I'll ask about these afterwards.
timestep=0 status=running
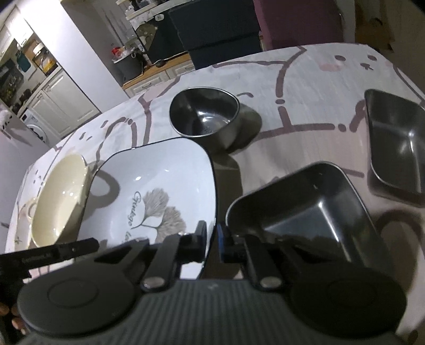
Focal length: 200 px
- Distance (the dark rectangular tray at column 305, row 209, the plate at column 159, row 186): 6 inches
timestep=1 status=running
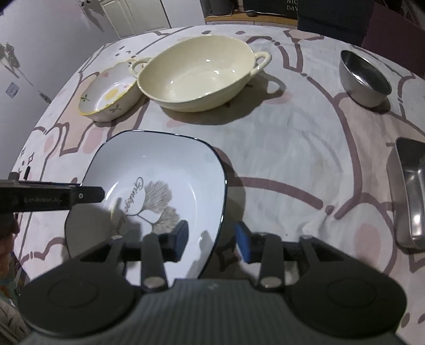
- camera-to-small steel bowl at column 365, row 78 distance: 9 inches
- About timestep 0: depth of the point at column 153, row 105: 14 inches
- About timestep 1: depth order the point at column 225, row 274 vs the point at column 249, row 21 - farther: the point at column 249, row 21
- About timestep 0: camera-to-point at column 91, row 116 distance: 81 inches
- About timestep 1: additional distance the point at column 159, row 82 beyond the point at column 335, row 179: 4 inches
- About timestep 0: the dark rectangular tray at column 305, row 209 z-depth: 7 inches
